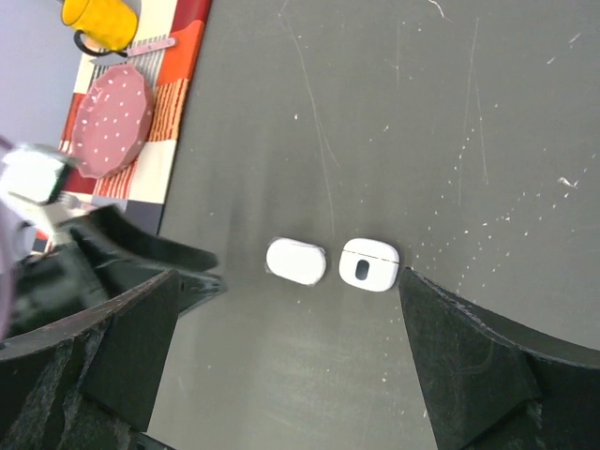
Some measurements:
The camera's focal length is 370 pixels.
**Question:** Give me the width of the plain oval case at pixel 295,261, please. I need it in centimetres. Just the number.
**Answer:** 3.9

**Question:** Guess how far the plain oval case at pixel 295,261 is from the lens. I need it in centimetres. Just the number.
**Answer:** 36.8

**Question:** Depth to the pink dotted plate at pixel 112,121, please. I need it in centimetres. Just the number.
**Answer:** 60.6

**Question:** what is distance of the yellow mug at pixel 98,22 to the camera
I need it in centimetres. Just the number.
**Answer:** 58.6

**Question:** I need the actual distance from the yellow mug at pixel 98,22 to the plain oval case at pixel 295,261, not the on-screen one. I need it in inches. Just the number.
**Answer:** 21.0

